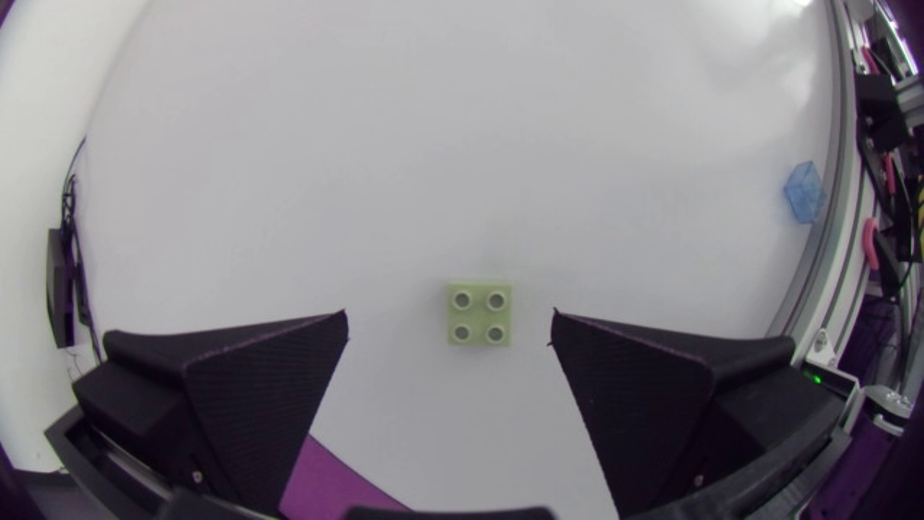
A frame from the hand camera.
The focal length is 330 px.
The real-world width of the lime brick located at column 480, row 314 is close to 3.0 centimeters.
Measured from the camera, the lime brick located at column 480, row 314 is 15.2 centimeters away.
